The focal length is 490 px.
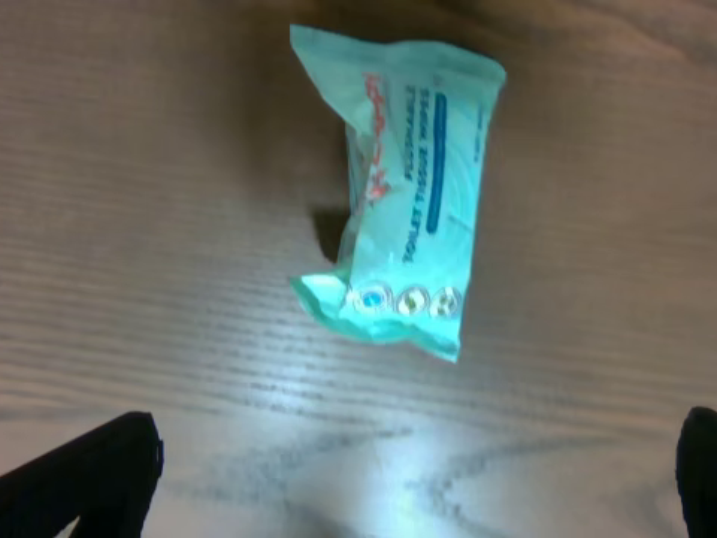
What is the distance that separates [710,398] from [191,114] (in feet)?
0.928

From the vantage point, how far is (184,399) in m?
0.228

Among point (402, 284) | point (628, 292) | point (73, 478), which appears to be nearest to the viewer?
point (73, 478)

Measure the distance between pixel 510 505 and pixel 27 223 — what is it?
261 mm

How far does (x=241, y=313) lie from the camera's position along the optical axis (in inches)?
8.68

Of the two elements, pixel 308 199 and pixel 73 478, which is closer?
pixel 73 478

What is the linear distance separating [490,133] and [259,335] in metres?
0.136

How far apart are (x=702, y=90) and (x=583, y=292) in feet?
0.342

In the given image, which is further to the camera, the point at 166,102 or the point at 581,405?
the point at 581,405

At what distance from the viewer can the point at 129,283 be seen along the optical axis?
217 mm

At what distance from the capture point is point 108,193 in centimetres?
20.9

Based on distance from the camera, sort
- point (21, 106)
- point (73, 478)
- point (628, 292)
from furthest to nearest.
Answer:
1. point (628, 292)
2. point (21, 106)
3. point (73, 478)

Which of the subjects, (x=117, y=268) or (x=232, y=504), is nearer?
(x=117, y=268)

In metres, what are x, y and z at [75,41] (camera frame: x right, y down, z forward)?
(-0.111, -0.090, 0.197)

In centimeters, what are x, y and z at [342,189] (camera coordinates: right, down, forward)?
(-0.6, -3.5, 21.1)

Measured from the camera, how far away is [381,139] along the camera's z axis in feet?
0.523

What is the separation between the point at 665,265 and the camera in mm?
221

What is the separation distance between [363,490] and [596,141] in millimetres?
199

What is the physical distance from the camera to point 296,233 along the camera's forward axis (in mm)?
214

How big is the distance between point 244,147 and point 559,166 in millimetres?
138

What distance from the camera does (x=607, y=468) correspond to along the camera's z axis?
0.793 ft

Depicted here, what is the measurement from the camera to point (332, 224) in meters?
0.214

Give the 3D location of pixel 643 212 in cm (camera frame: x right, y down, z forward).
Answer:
(13.2, -2.6, 21.6)
